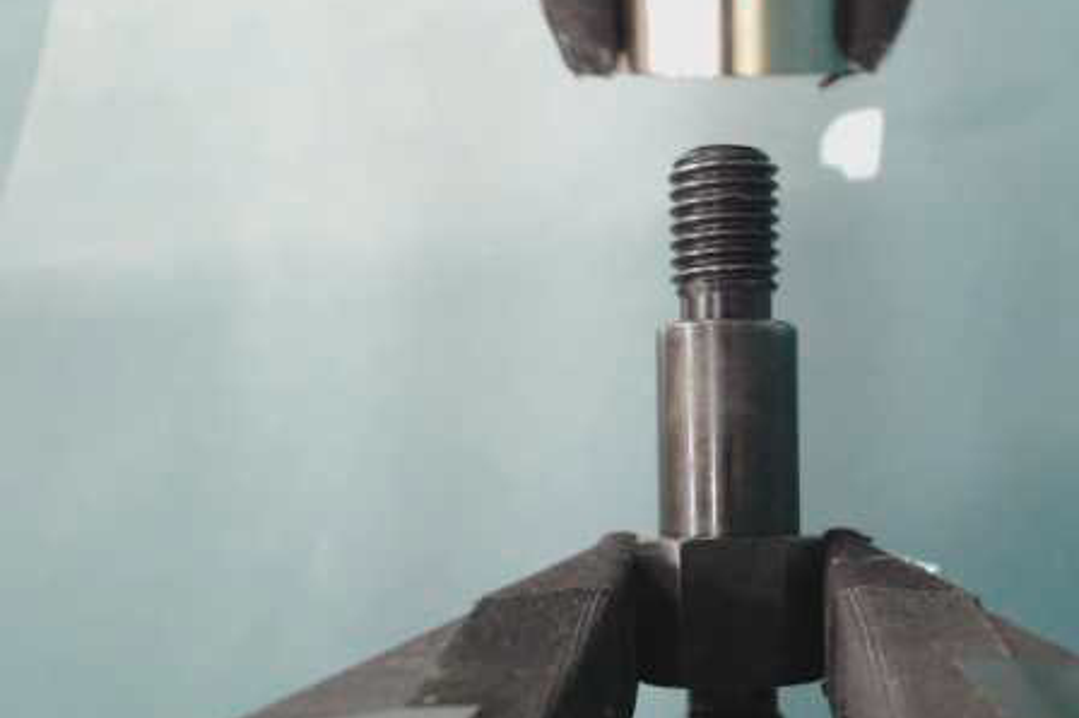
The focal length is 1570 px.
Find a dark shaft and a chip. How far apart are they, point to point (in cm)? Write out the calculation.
Dark shaft: at (728, 427), depth ≈ 15.7 cm
Chip: at (848, 148), depth ≈ 29.3 cm
Gap across the image ≈ 6.5 cm
Depth gap = 29.3 - 15.7 = 13.6 cm
Distance = √(gap across the image² + depth gap²) = √(6.5² + 13.6²) = 15.1 cm
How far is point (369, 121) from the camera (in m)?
0.306
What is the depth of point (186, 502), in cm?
28.0
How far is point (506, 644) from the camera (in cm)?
11.0
